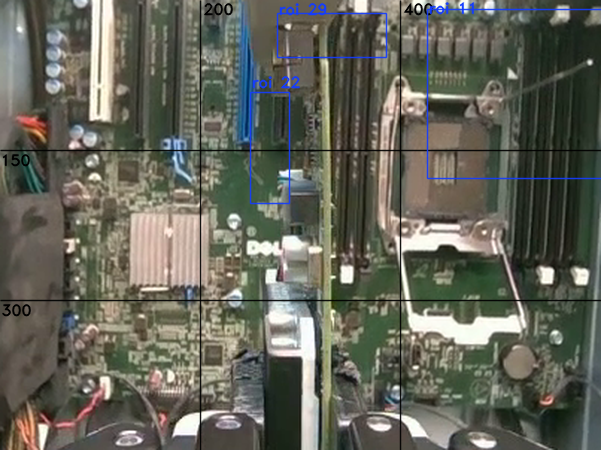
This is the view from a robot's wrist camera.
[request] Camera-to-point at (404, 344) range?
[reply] 14.0 in
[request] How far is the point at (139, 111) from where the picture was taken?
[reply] 12.6 in
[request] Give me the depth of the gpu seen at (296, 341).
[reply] 5.2 in
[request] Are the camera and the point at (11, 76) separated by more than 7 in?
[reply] yep
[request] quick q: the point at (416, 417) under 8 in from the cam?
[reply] nope
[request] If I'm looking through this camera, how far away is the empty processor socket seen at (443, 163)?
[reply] 13.6 in
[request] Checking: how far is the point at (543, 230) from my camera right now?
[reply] 14.0 in
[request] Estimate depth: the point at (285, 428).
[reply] 5.0 in
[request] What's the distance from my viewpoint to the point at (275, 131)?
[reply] 13.1 in
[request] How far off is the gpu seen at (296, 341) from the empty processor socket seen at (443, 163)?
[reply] 9.3 in
